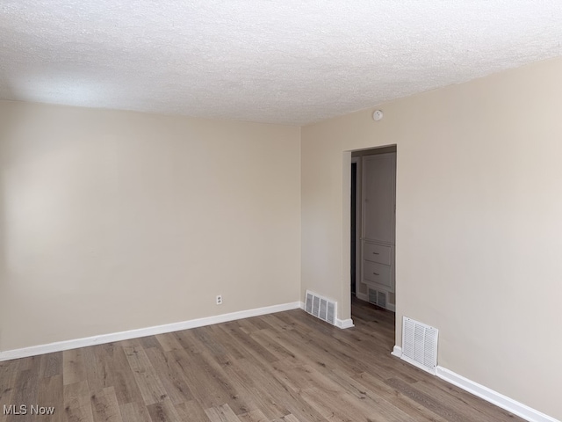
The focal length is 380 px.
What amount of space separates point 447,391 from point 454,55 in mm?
2506

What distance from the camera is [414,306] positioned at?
11.5 ft

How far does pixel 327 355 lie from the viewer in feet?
12.2

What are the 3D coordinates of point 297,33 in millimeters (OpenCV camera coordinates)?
(88, -958, 2066)

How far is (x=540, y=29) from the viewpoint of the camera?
6.65 feet

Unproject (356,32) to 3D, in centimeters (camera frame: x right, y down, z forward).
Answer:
(41, -96, 204)

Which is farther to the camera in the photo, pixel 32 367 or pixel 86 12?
pixel 32 367

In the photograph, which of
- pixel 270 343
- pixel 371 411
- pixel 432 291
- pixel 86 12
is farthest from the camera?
pixel 270 343

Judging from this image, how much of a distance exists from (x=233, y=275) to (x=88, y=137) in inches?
87.6

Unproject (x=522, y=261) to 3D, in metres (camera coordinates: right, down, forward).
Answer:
(1.69, 0.35, 2.67)

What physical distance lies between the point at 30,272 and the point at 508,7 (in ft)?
14.0

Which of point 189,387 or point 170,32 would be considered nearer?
point 170,32

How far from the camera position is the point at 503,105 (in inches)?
108

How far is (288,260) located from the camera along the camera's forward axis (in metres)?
5.12

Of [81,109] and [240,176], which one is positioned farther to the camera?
[240,176]

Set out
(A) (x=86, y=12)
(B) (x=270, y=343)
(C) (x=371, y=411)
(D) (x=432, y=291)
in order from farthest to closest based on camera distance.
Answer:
1. (B) (x=270, y=343)
2. (D) (x=432, y=291)
3. (C) (x=371, y=411)
4. (A) (x=86, y=12)

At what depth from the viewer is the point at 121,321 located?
4105 mm

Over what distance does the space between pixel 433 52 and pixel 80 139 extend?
3.32 m

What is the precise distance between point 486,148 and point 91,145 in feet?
11.9

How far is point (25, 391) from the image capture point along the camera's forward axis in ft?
10.0

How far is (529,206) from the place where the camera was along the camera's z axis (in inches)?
104

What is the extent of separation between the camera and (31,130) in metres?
3.63

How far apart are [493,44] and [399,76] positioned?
0.72 metres
